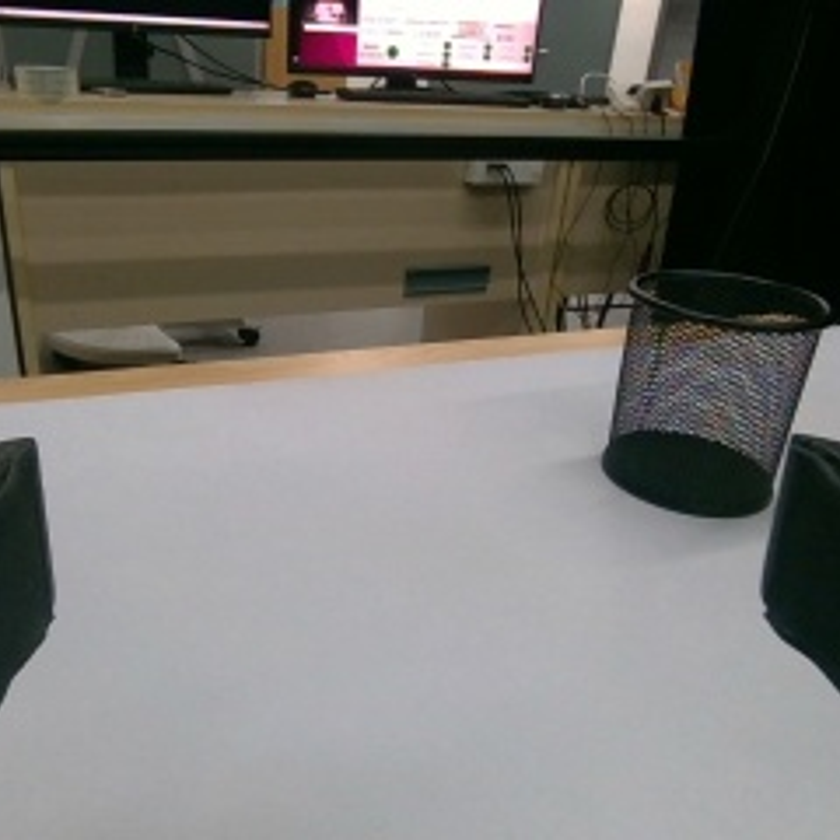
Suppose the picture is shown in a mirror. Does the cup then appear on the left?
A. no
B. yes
B
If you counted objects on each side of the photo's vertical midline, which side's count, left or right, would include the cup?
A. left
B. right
B
